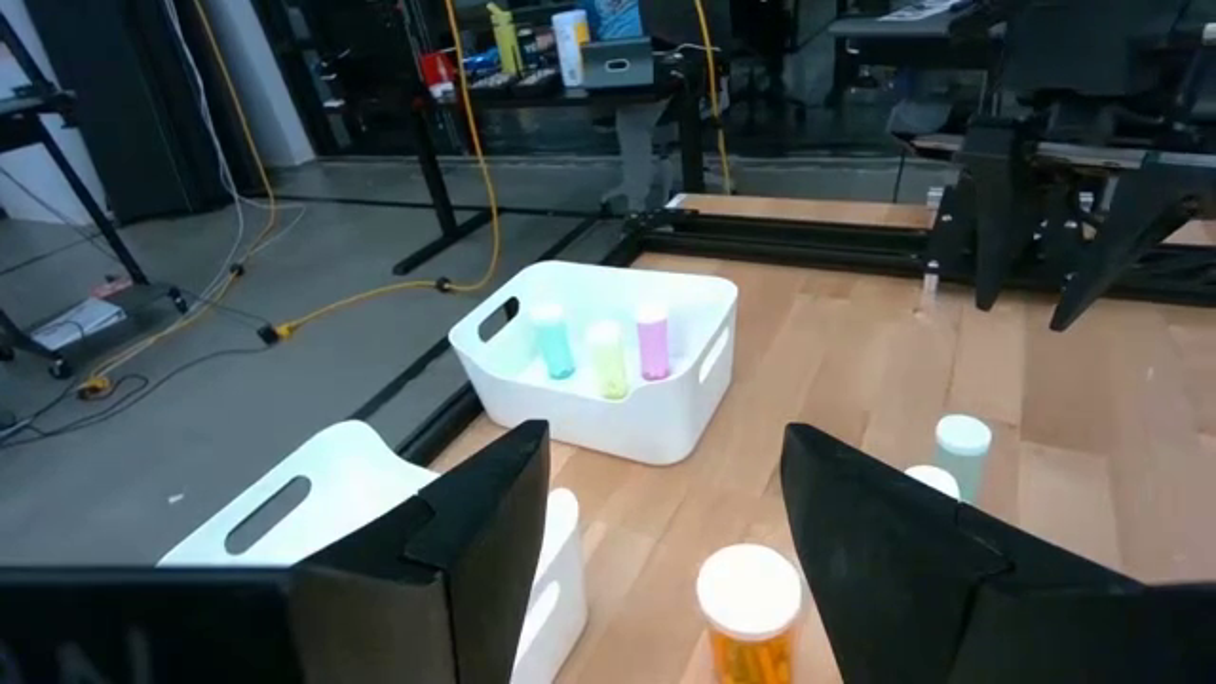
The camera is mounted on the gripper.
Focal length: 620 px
Q: distance between the small bottle at pixel x=605, y=344 and the white cap at pixel x=749, y=582? Answer in a sentence.
Between the small bottle at pixel x=605, y=344 and the white cap at pixel x=749, y=582, the distance is 237 millimeters.
I'm about to grab the white plastic bin at pixel x=643, y=428. How wide is it? Answer in a sentence.
The width of the white plastic bin at pixel x=643, y=428 is 212 millimeters.
Quick one: the white cap at pixel x=749, y=582 or the small bottle at pixel x=605, y=344, which is farther out from the camera? Answer in a sentence.
Between the small bottle at pixel x=605, y=344 and the white cap at pixel x=749, y=582, the one lying at greater depth is the small bottle.
